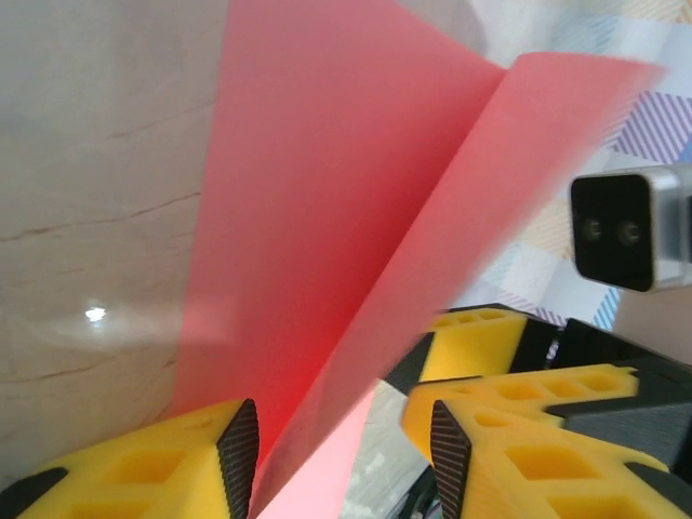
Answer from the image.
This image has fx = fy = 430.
Which sits closer to the camera, pixel <307, 477> or pixel <271, 442>, in this frame?
Pixel <271, 442>.
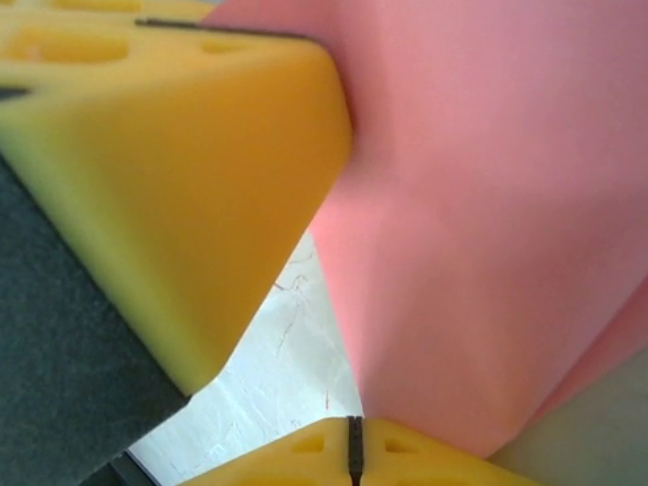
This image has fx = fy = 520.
Which sits closer to the camera, pixel <173, 308> or pixel <332, 386>, in this frame?
Pixel <173, 308>.
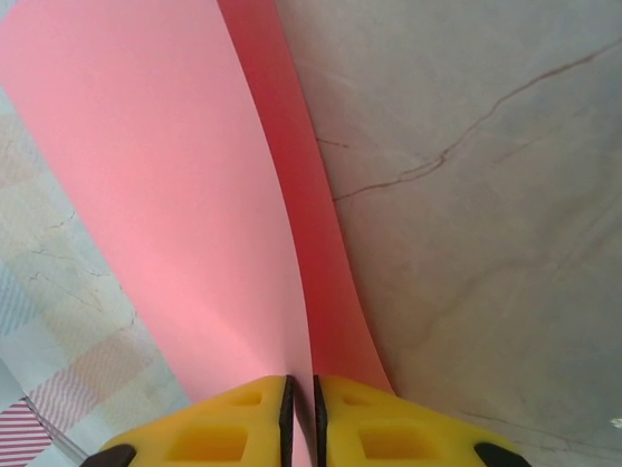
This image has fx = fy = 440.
Which sits closer to the camera, pixel <92, 304> or pixel <364, 446>, in this frame?
Pixel <364, 446>.
